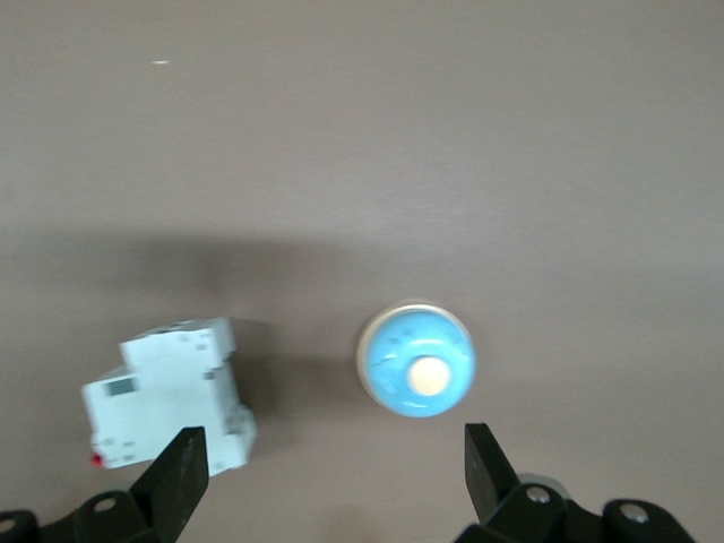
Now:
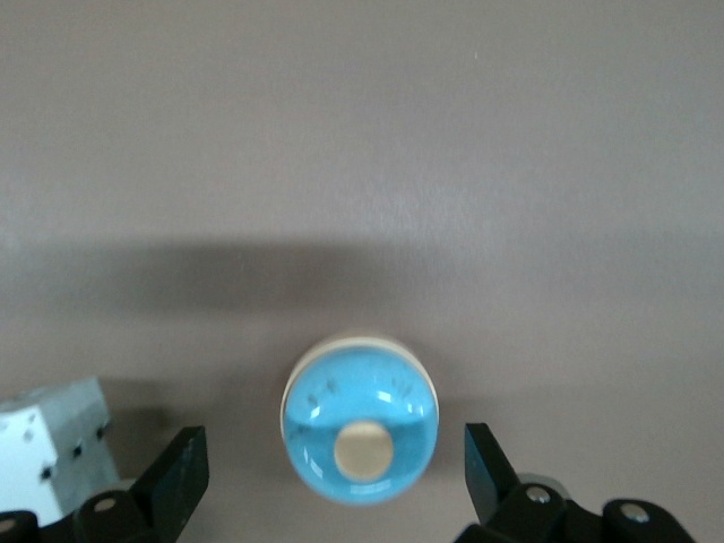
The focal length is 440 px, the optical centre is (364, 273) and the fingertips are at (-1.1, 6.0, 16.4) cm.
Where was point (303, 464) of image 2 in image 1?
[380, 384]
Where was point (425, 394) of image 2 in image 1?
[469, 345]
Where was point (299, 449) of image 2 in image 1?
[379, 373]
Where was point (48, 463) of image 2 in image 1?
[209, 369]
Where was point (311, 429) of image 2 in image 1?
[391, 359]
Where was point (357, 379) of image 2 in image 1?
[424, 330]
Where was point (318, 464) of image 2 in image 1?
[393, 384]
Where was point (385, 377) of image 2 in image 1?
[442, 330]
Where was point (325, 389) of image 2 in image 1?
[402, 334]
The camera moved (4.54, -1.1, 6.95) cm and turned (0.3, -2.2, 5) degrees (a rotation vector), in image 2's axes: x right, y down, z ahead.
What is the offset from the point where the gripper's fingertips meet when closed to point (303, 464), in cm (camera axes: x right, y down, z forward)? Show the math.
In image 1: (380, 384)
Lens distortion: small
With the camera's turn undone = (380, 384) rotated by (-0.3, 2.2, -5) degrees = (407, 384)
Shift in x = 407 − 303 = 104 px
Pixels from centre = 407 − 364 = 43 px
Depth = (focal length × move right − pixels from centre × move ahead) ÷ shift = (440 × 4.54 − 43 × 6.95) ÷ 104 = (1997.6 − 298.85) ÷ 104 = 1698.75 ÷ 104 = 16.3 cm
Right of the camera = (x − centre x) × depth ÷ focal length = (303 − 364) × 16.3 ÷ 440 = -2.3 cm
Down from the camera = (y − centre y) × depth ÷ focal length = (464 − 273) × 16.3 ÷ 440 = 7.1 cm
From the fingertips = (right, down, depth) − fingertips = (-2.3, 7.1, 16.3) − (-1.1, 6.0, 16.4) = (-1.2, 1.1, -0.1) cm
If I closed now, would that point be between the fingertips? maybe
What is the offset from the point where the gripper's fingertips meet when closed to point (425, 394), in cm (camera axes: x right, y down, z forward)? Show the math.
In image 1: (469, 345)
Lens distortion: small
With the camera's turn undone = (469, 345) rotated by (-0.3, 2.2, -5) degrees = (493, 338)
Shift in x = 493 − 425 = 68 px
Pixels from centre = 493 − 364 = 129 px
Depth = (focal length × move right − pixels from centre × move ahead) ÷ shift = (440 × 4.54 − 129 × 6.95) ÷ 68 = (1997.6 − 896.55) ÷ 68 = 1101.05 ÷ 68 = 16.2 cm
Right of the camera = (x − centre x) × depth ÷ focal length = (425 − 364) × 16.2 ÷ 440 = 2.2 cm
Down from the camera = (y − centre y) × depth ÷ focal length = (394 − 273) × 16.2 ÷ 440 = 4.5 cm
From the fingertips = (right, down, depth) − fingertips = (2.2, 4.5, 16.2) − (-1.1, 6.0, 16.4) = (3.3, -1.5, -0.2) cm
If I closed now, would that point be between the fingertips? maybe
